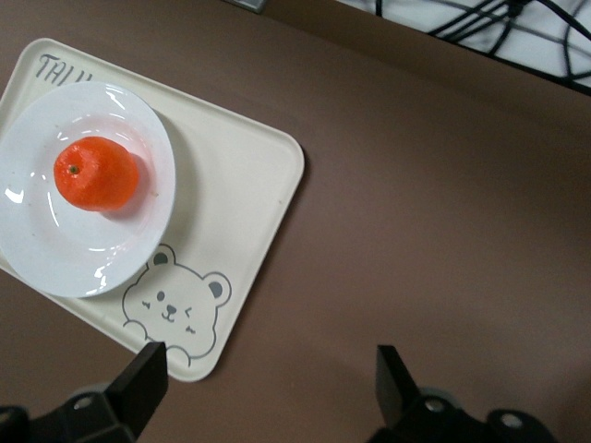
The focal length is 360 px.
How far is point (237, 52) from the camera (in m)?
0.381
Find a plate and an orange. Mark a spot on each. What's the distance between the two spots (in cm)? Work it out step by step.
Plate: pixel (68, 251), depth ≈ 38.7 cm
Orange: pixel (95, 170), depth ≈ 32.9 cm
Gap across the image ≈ 10.2 cm
Depth gap = 38.7 - 32.9 = 5.8 cm
Distance = √(gap across the image² + depth gap²) = √(10.2² + 5.8²) = 11.7 cm
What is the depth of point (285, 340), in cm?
34.4
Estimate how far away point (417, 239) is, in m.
0.327
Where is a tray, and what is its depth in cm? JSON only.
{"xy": [238, 165], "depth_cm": 36.7}
